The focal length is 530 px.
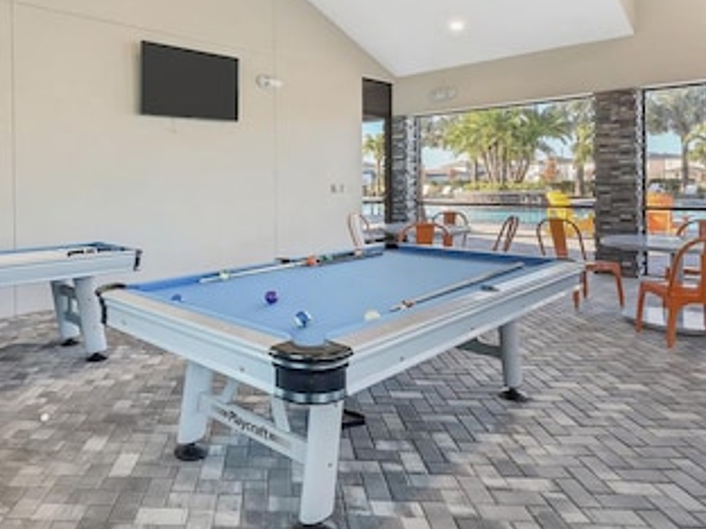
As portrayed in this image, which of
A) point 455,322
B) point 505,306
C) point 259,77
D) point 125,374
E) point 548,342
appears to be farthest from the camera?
point 259,77

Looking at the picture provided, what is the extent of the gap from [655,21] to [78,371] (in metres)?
7.11

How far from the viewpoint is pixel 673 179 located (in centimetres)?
727

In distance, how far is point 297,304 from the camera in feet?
8.08

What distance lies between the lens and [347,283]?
2.95 meters

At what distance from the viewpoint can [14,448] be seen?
2401 mm

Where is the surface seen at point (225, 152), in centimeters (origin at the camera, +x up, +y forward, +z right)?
(130, 590, -152)

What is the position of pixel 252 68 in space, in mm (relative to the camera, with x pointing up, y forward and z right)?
(2369, 6072, -1247)

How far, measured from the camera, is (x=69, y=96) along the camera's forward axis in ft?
14.2

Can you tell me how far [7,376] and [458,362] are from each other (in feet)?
9.92

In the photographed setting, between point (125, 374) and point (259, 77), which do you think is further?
point (259, 77)

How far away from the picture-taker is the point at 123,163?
192 inches

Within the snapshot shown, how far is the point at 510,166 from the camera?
491 inches

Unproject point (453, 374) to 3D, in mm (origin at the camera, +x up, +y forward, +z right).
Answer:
(-672, 3873, 574)

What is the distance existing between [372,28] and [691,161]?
4066 millimetres

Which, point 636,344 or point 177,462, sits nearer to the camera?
point 177,462

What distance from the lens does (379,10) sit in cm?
683

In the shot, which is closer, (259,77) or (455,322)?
(455,322)

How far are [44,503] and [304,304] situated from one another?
132 cm

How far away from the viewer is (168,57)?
507 centimetres

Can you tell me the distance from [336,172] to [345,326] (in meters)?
5.67

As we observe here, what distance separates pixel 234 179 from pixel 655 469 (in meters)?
4.59

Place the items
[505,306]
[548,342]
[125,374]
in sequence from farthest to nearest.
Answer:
[548,342] > [125,374] > [505,306]
